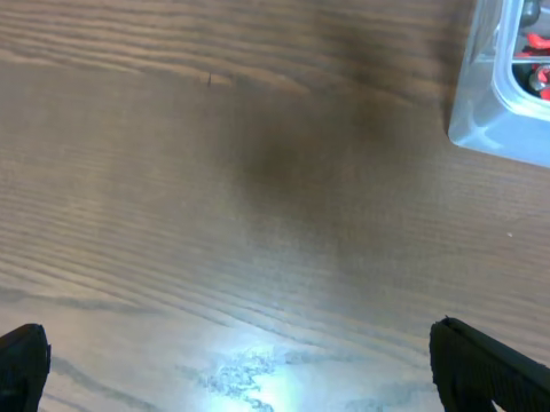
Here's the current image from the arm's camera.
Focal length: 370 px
Q1. What direction, left or right, puts the gripper in line with the container seen at (511,125)?
A1. Looks like right.

Q2. How far is the container seen at (511,125) in front of your fingers, counting only the gripper's forward direction?
A2. Approx. 11.1 cm.

Q3. In the robot's wrist image, does the tool tip move up or down to aim at the container seen at (511,125)?
A3. Up from the camera's view.

